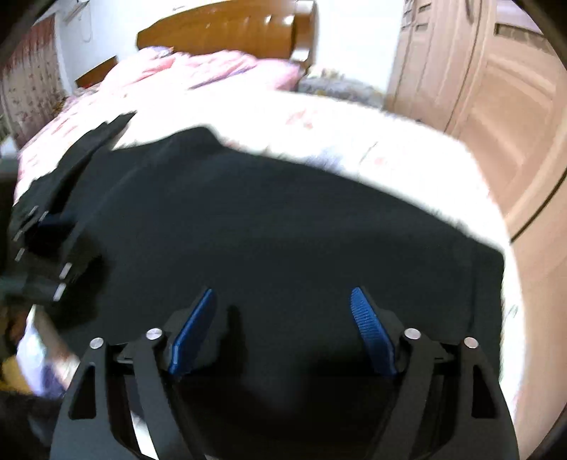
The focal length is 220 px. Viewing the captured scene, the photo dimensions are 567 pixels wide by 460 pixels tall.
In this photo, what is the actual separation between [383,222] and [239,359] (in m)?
0.142

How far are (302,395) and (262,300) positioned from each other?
65mm

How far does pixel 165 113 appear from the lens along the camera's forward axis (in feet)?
1.177

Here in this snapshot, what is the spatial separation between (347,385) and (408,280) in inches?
3.25

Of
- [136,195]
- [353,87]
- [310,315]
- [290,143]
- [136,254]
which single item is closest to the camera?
[310,315]

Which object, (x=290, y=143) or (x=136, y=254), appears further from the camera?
(x=290, y=143)

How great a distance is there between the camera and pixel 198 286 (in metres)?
0.143

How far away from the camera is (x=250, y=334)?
0.395 feet

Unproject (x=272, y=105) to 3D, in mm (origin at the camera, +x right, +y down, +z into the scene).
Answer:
(-21, -232, 345)

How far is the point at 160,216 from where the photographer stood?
179mm

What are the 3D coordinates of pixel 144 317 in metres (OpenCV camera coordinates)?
(-0.102, 0.060, 0.127)

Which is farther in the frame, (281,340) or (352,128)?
(352,128)

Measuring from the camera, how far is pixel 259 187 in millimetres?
189

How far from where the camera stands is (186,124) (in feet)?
1.033

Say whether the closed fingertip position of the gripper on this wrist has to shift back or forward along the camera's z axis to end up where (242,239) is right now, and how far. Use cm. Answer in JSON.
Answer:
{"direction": "forward", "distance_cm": 3.3}

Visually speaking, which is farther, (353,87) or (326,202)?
(353,87)

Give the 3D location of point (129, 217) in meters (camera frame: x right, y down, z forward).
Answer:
(-0.155, -0.017, 0.178)

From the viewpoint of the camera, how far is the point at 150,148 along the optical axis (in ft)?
0.753

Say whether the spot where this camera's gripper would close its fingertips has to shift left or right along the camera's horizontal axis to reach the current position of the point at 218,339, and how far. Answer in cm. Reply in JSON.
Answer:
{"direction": "left", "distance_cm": 4.1}

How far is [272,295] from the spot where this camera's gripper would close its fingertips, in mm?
11

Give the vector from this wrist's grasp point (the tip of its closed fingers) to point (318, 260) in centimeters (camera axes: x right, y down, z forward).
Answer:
(2.2, -1.9, 1.9)

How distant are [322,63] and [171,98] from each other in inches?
55.15

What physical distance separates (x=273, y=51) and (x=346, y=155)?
4.852ft

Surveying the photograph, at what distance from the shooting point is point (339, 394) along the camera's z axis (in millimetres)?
95

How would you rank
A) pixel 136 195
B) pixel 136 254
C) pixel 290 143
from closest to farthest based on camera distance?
pixel 136 254 → pixel 136 195 → pixel 290 143

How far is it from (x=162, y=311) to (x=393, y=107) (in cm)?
146.2

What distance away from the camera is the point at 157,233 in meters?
0.170
